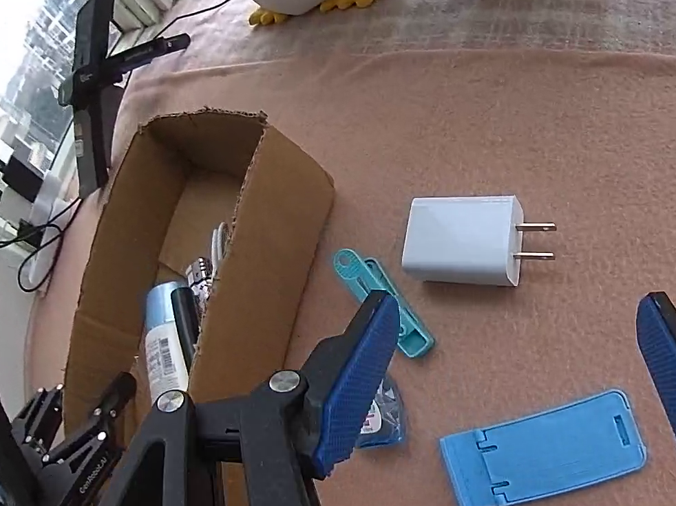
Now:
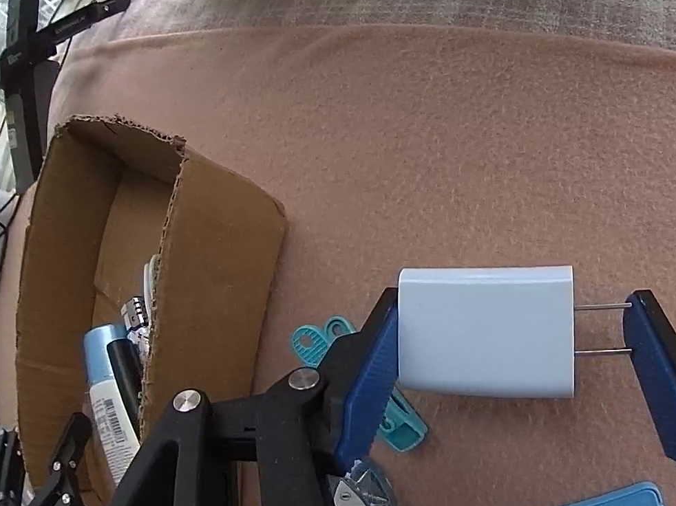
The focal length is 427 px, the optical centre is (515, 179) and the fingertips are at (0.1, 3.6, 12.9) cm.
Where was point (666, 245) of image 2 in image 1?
[621, 191]
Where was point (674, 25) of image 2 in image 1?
[631, 34]
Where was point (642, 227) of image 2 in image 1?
[602, 178]
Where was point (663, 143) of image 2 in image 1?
[618, 118]
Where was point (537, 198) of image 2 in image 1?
[521, 162]
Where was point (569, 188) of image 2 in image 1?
[546, 154]
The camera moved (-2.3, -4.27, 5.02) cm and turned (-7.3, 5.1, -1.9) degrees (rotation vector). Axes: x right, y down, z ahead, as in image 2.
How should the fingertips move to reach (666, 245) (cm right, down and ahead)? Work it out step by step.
Match in image 1: (621, 191)
Lens distortion: small
Corrected for the turn = (621, 191) rotated by (7.3, -5.1, 1.9) degrees = (582, 140)
Shift in y = 140 - 245 = -105 px
Pixels from centre = 140 - 179 = -39 px
Depth = (focal length * move down - pixels from centre * move ahead) / shift = (427 * (-4.27) - (-39) * 5.02) / (-105) = (-1823.29 - (-195.78)) / (-105) = -1627.51 / (-105) = 15.5 cm
Right of the camera: about 5.8 cm
Down from the camera: about 2.5 cm
Offset = (right, down, depth) - fingertips = (5.8, 2.5, 15.5) - (0.1, 3.6, 12.9) = (5.7, -1.1, 2.6) cm
Between the fingers? no
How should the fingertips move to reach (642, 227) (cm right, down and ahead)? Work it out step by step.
Match in image 1: (602, 178)
Lens distortion: small
Corrected for the turn = (602, 178) rotated by (7.3, -5.1, 1.9) degrees = (564, 126)
Shift in y = 126 - 227 = -101 px
Pixels from centre = 126 - 179 = -53 px
Depth = (focal length * move down - pixels from centre * move ahead) / shift = (427 * (-4.27) - (-53) * 5.02) / (-101) = (-1823.29 - (-266.06)) / (-101) = -1557.23 / (-101) = 15.4 cm
Right of the camera: about 4.7 cm
Down from the camera: about 1.8 cm
Offset = (right, down, depth) - fingertips = (4.7, 1.8, 15.4) - (0.1, 3.6, 12.9) = (4.6, -1.8, 2.5) cm
Between the fingers? no
